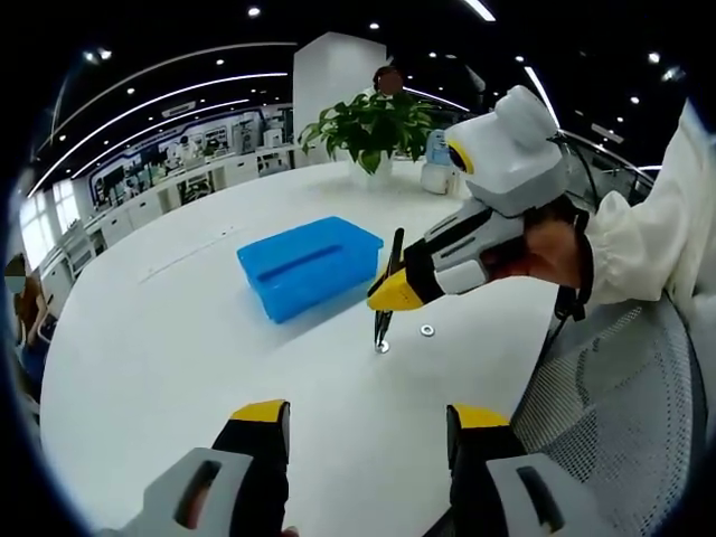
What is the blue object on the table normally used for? It is a plastic bin normally used for holding or storing things.
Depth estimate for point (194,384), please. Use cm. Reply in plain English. 18.2 cm from the camera.
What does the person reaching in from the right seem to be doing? They seem to be using a hand-held gripper with a thin black tool to pick up small metal rings from the table.
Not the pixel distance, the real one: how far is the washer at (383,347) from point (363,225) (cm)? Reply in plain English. My estimate is 29.3 cm.
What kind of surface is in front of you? It is a smooth white tabletop in a bright indoor room that looks like a lab or workshop.
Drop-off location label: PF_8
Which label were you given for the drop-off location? PF_8
